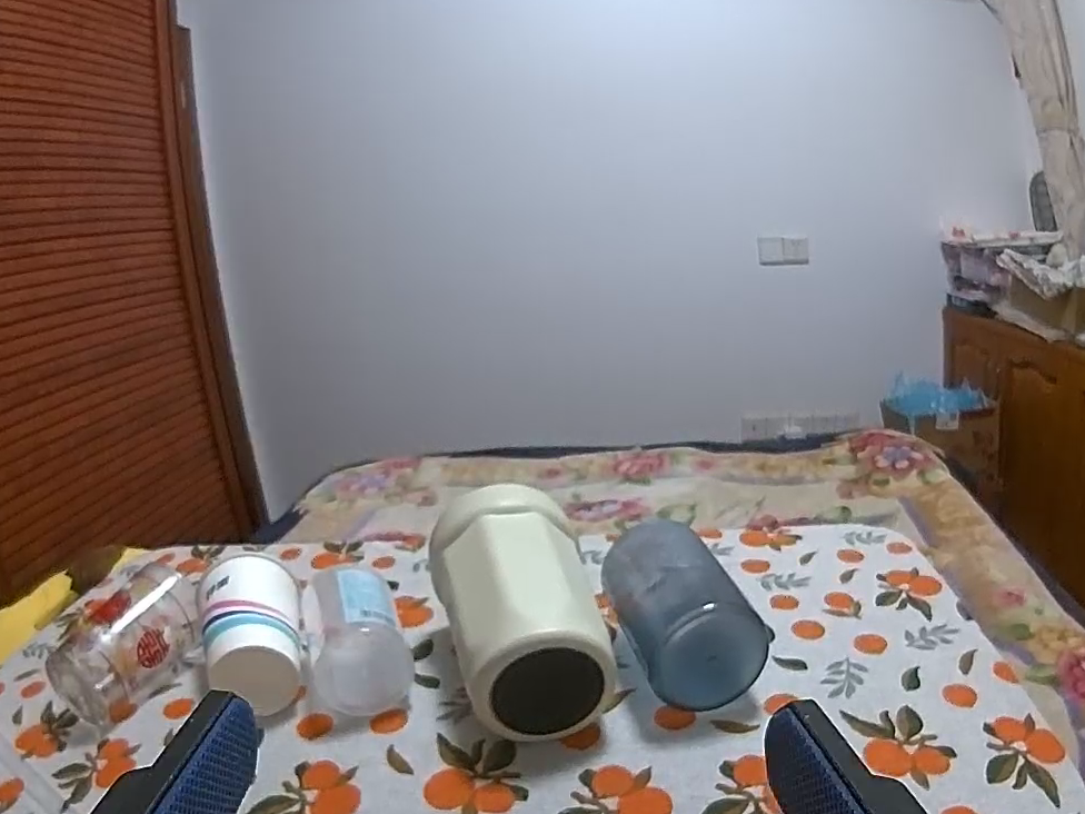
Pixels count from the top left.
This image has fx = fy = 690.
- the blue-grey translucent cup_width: 0.061 metres
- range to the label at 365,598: 0.368 metres
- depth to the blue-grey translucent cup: 0.309 metres
